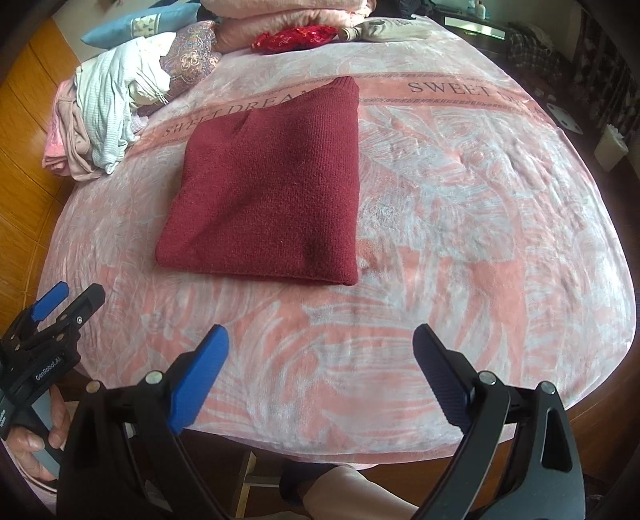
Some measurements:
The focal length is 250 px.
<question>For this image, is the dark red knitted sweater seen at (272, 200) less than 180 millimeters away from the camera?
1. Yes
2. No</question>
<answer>2. No</answer>
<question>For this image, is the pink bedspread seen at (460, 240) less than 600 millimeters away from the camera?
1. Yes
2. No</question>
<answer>1. Yes</answer>
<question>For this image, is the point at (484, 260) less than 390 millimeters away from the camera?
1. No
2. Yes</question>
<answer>2. Yes</answer>
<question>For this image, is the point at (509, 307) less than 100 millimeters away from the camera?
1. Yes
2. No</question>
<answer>2. No</answer>
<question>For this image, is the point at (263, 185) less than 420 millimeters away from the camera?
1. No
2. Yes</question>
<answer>2. Yes</answer>
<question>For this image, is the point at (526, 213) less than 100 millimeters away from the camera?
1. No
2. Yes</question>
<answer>1. No</answer>
